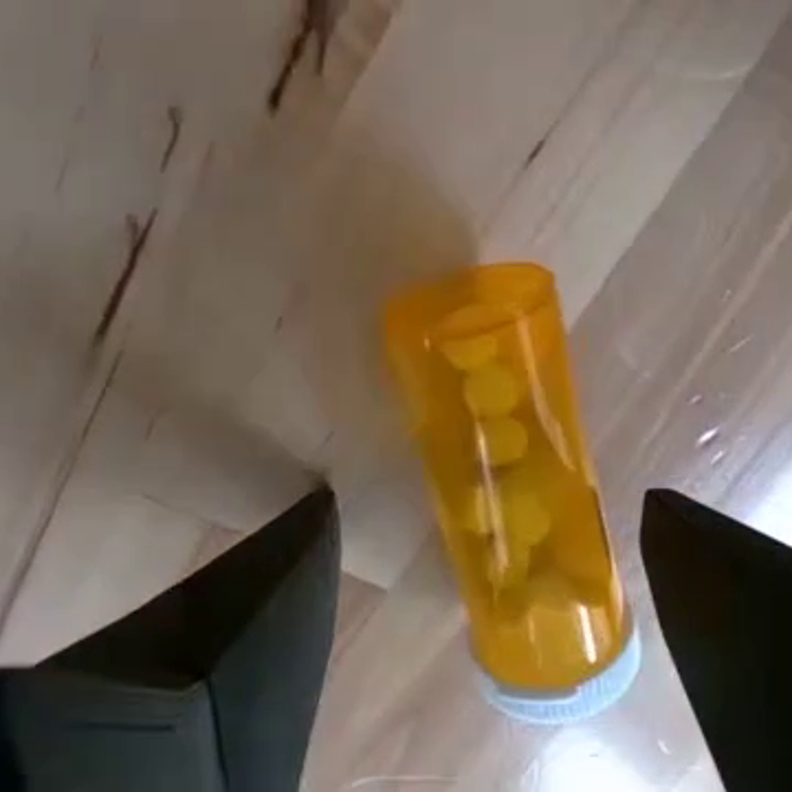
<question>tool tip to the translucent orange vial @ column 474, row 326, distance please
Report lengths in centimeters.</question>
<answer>3.6 cm</answer>
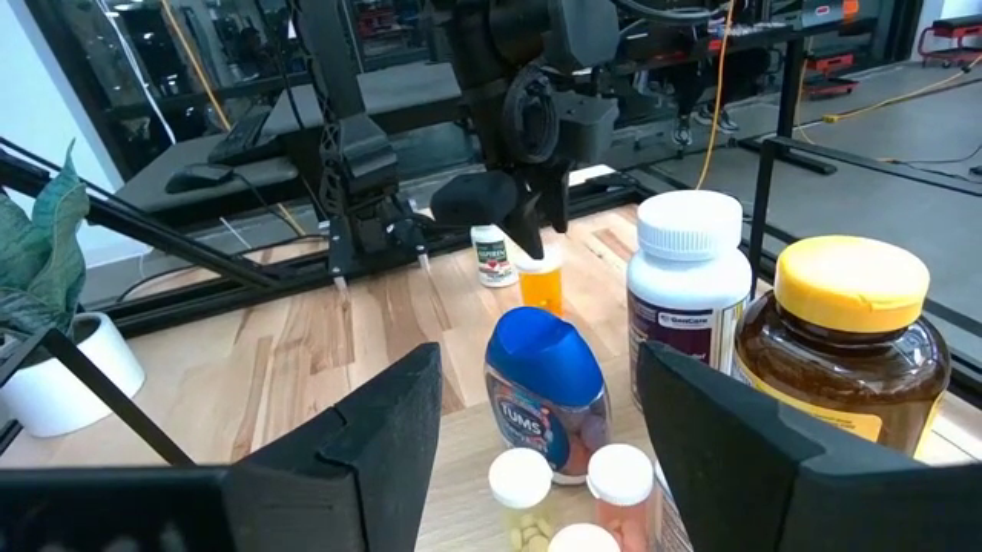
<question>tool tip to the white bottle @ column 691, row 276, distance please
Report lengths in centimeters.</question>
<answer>15.7 cm</answer>
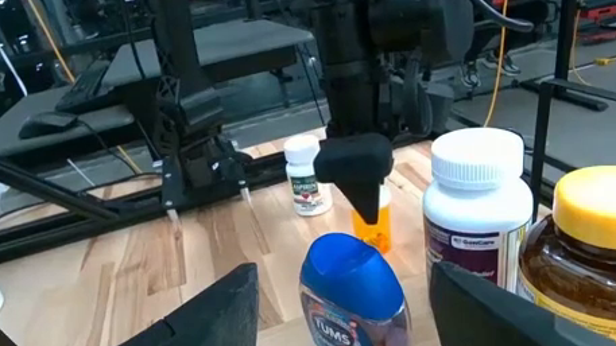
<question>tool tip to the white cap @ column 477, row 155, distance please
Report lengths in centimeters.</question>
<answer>15.9 cm</answer>
